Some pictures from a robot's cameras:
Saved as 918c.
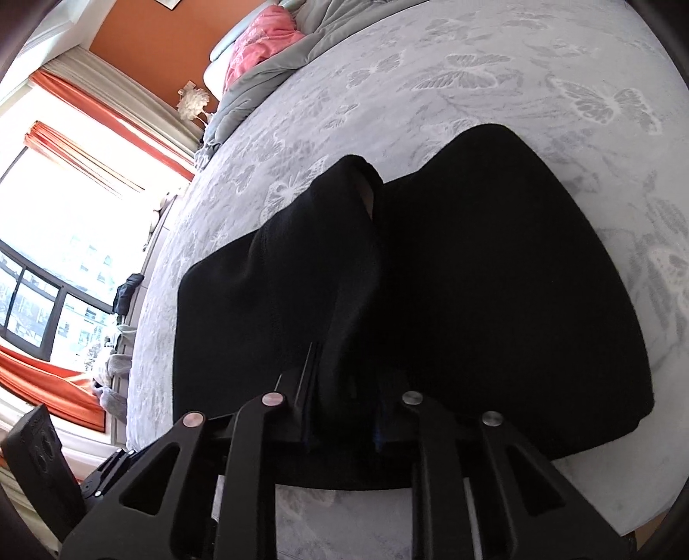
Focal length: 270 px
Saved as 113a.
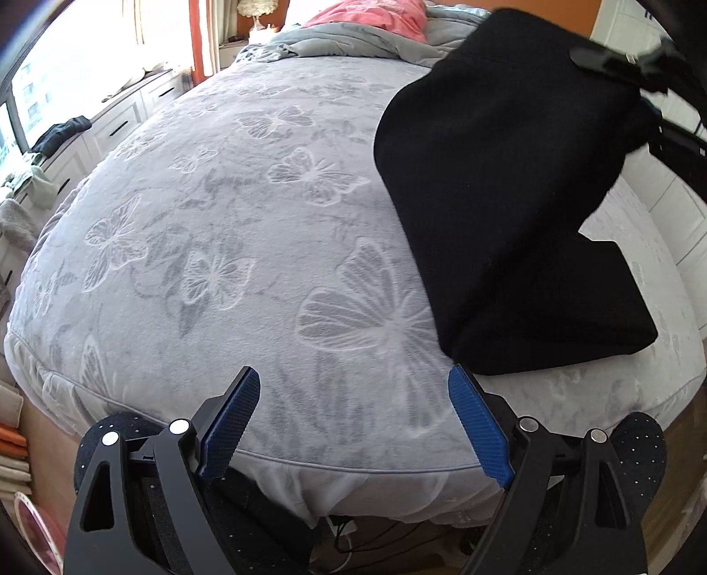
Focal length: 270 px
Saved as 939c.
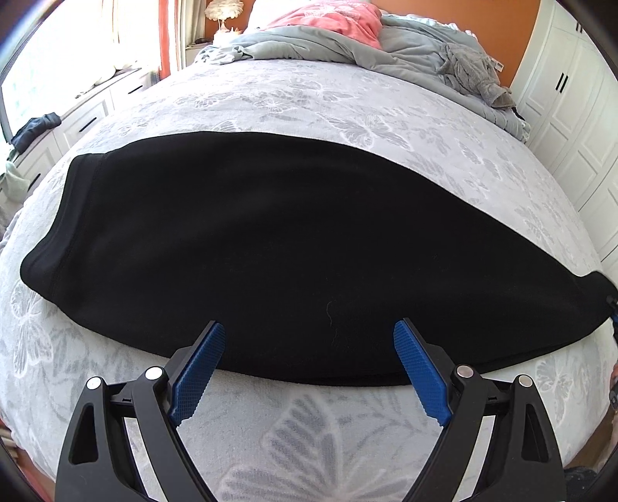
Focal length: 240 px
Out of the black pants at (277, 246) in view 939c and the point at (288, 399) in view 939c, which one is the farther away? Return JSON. {"value": "black pants at (277, 246) in view 939c"}
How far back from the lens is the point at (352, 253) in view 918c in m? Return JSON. {"value_m": 0.121}
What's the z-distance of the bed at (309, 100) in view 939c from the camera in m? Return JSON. {"value_m": 0.384}
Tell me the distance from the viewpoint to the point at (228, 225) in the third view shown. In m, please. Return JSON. {"value_m": 0.170}
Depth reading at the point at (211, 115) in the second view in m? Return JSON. {"value_m": 0.373}
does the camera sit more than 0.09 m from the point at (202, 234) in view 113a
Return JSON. {"value": true}
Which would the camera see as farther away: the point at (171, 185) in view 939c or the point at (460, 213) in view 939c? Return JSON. {"value": "point at (460, 213) in view 939c"}
